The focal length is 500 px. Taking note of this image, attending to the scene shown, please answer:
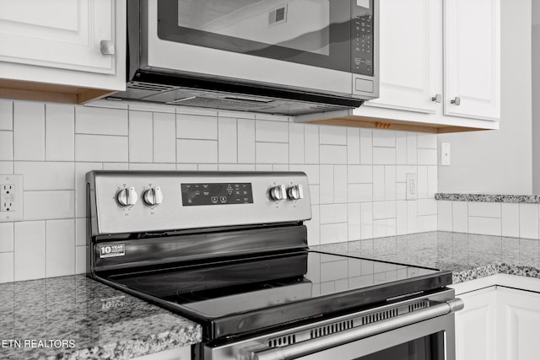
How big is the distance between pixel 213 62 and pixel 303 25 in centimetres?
33

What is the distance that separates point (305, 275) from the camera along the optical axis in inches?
53.4

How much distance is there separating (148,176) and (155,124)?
0.20 m

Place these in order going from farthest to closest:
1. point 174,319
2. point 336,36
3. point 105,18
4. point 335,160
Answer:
1. point 335,160
2. point 336,36
3. point 105,18
4. point 174,319

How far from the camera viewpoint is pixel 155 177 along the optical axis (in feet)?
4.66

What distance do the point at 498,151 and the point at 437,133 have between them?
0.41 m

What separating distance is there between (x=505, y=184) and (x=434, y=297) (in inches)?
56.9

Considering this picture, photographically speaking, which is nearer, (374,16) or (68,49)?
(68,49)

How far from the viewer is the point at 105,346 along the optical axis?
802mm

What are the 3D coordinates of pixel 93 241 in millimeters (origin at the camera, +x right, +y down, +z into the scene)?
(-467, 163, 1331)

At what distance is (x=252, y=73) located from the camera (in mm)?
1302

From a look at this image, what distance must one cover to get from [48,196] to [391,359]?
38.2 inches

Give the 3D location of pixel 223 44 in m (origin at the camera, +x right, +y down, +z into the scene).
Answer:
(-0.12, -0.34, 1.25)

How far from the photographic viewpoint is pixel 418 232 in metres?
2.33

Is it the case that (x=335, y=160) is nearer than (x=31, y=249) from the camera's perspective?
No

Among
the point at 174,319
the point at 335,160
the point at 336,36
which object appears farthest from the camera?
the point at 335,160

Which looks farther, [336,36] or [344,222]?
[344,222]

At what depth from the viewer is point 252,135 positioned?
69.3 inches

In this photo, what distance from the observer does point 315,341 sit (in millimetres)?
1007

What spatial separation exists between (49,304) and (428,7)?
5.19 feet

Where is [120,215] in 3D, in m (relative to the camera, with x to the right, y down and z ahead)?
(-0.40, 0.09, 1.34)

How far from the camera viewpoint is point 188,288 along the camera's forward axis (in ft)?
3.88

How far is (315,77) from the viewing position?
4.71ft
